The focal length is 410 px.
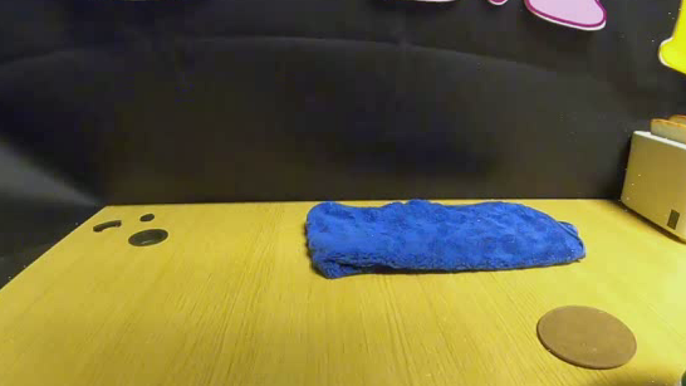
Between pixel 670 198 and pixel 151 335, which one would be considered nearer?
pixel 151 335

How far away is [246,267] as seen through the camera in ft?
1.380

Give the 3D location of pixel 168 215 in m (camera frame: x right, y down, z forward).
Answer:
(-0.266, 0.035, 0.567)

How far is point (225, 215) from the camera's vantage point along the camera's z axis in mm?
576

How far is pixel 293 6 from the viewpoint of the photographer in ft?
1.480

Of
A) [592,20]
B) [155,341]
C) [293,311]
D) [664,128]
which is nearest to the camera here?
[155,341]

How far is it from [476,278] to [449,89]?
0.299 meters

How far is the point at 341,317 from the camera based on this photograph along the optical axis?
1.086 feet

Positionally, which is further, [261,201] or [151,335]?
[261,201]

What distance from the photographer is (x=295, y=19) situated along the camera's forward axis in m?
0.461

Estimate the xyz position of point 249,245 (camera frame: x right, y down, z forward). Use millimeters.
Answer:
(-115, 73, 476)

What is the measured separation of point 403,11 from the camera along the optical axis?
469 mm

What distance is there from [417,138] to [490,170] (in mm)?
141

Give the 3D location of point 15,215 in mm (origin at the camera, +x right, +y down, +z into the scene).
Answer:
(-533, 26, 489)

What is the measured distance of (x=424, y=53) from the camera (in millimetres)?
500

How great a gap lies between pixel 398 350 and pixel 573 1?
0.591 metres

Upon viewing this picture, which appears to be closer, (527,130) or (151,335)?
(151,335)

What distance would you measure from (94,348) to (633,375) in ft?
1.448

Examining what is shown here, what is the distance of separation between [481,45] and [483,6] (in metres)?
0.065

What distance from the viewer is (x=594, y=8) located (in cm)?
46.9

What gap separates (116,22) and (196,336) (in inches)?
17.75

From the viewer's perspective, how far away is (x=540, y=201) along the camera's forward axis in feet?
2.102

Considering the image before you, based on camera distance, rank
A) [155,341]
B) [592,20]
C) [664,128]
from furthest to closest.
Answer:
1. [664,128]
2. [592,20]
3. [155,341]
